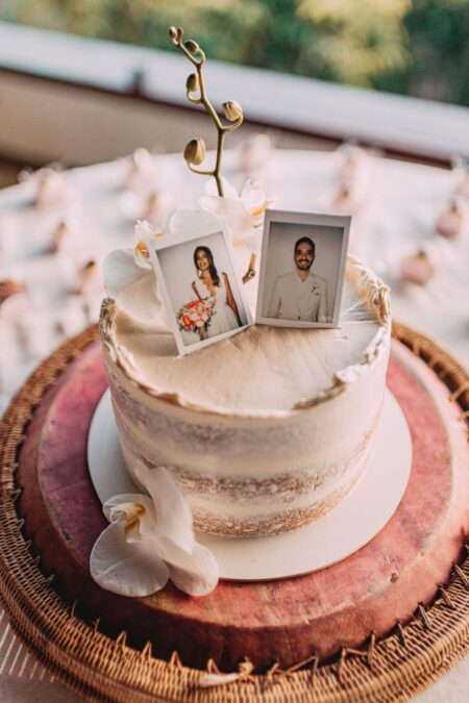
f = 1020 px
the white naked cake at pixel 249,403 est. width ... 6.4 in
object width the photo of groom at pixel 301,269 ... 2.0 in
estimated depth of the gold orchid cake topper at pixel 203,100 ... 23.8 in
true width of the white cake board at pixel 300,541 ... 7.6 in
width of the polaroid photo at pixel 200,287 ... 1.9 in
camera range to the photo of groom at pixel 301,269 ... 24.8 in
